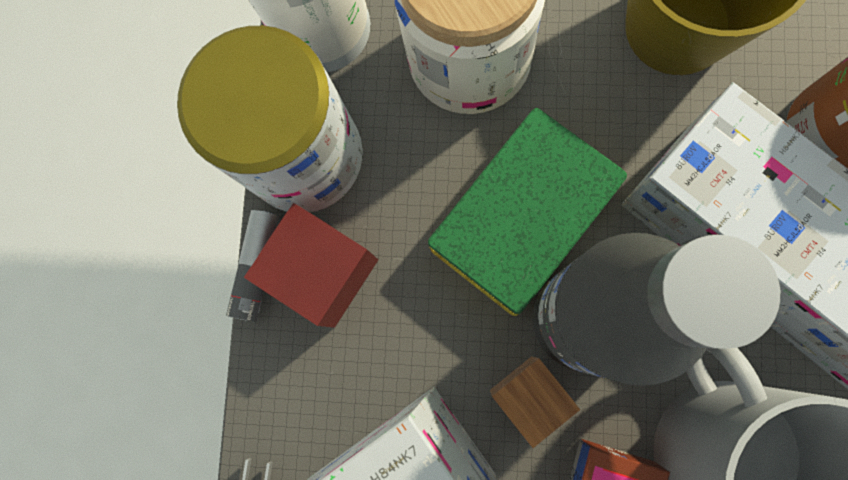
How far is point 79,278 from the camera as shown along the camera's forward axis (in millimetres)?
1347

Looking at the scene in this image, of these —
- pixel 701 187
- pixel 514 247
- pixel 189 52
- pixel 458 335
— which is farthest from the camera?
pixel 189 52

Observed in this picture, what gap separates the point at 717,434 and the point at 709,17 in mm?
256

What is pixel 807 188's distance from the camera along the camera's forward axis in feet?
1.127

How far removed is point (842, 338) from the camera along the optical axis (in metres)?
0.340

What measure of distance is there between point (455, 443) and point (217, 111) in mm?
191

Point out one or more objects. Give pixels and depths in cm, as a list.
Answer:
- cube [311,267]: 37.8 cm
- sponge [526,211]: 39.1 cm

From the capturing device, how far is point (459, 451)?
315mm

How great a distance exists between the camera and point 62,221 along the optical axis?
1.366 metres

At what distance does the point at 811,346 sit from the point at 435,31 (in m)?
0.264

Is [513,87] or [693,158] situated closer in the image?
[693,158]

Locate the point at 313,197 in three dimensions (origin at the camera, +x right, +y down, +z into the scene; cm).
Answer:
(-6.3, -2.4, 39.6)

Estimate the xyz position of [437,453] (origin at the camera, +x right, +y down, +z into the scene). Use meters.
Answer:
(0.005, 0.077, 0.252)

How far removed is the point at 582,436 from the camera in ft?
1.320

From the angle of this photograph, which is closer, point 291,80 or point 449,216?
point 291,80

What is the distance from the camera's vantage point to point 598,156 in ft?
1.288

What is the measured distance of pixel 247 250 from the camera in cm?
41.3

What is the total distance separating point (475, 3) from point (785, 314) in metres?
0.229
